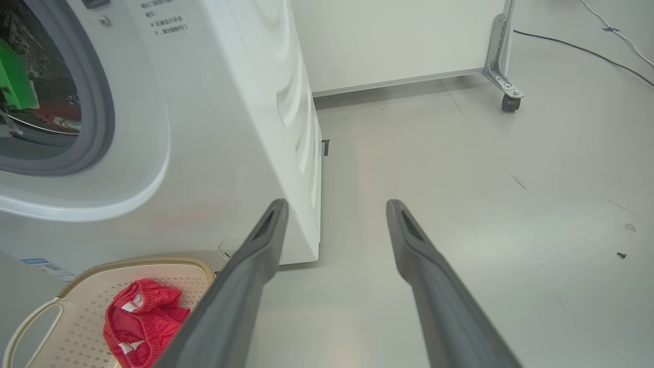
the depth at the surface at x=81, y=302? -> 384 mm
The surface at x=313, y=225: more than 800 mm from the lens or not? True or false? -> False
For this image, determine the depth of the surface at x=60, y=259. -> 437 mm
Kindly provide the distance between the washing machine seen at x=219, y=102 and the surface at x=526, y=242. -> 528 mm
